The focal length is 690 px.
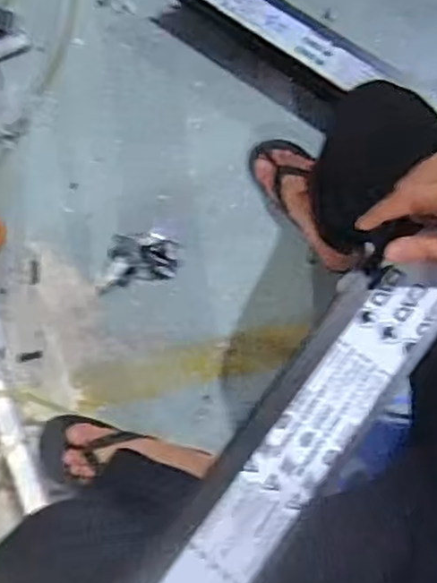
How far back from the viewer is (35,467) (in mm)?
1082

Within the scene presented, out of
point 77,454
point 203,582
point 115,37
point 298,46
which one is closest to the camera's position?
point 203,582

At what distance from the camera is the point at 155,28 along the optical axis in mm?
1291

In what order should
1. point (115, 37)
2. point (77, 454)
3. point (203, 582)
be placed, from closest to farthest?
point (203, 582) → point (77, 454) → point (115, 37)

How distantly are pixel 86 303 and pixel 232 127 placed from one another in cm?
40.8

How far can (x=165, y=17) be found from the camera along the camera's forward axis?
128.3 centimetres

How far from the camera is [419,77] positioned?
120.9cm

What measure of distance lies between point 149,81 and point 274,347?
55.0cm

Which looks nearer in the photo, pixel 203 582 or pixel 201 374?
pixel 203 582

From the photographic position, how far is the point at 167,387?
1166 millimetres

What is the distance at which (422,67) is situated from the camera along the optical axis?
3.974ft

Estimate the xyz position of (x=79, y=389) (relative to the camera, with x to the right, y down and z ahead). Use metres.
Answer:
(-0.230, 0.159, 1.176)

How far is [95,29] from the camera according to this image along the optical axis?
4.252 ft

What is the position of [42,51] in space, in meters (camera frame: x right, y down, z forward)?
(-0.336, -0.458, 1.292)

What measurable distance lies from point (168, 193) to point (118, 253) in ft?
0.453

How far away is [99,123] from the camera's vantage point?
1262 mm

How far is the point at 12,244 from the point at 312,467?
2.811 feet

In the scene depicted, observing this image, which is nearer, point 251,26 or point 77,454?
point 77,454

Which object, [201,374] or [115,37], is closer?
[201,374]

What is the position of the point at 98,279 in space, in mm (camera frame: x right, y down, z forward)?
(-208, -22, 1219)

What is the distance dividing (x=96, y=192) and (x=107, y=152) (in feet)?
0.252

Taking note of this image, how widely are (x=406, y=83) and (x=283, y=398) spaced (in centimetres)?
82.6

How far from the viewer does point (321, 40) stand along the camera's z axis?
3.763ft
